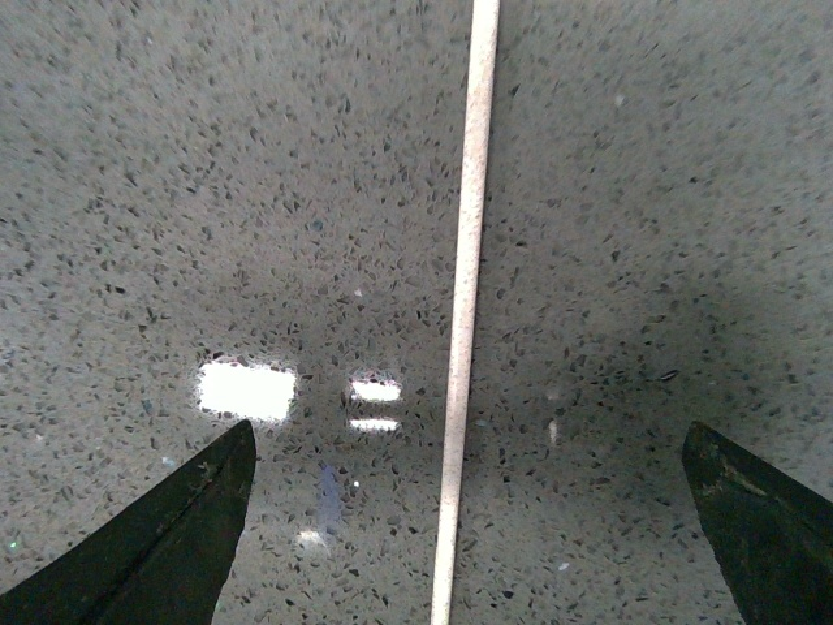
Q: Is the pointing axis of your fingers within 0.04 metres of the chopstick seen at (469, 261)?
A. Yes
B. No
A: A
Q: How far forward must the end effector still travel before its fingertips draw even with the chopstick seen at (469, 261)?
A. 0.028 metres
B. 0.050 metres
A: B
